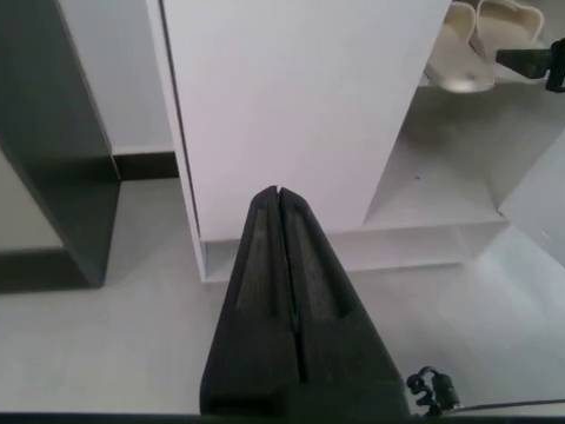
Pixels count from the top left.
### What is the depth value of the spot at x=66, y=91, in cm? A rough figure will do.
50

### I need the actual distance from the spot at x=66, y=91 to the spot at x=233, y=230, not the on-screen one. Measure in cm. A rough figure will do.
30

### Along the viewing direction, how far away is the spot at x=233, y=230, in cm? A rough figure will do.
51

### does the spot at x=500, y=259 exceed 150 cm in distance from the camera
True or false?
False.

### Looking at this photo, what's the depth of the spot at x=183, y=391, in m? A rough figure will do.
0.51

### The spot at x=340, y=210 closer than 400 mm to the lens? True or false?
False.

